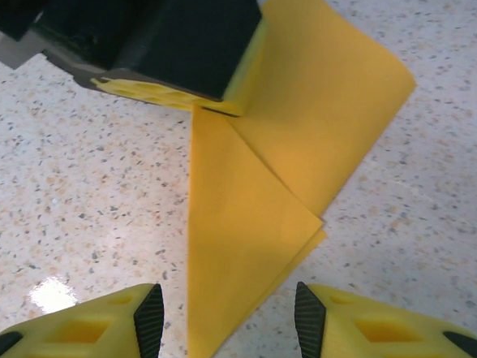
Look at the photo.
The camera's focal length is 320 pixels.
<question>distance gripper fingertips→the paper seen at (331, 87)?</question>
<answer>134 millimeters</answer>
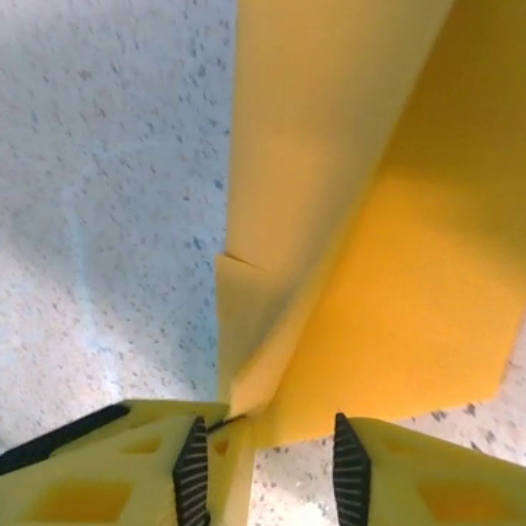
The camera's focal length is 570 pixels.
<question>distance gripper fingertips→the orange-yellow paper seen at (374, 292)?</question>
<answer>60 millimeters</answer>
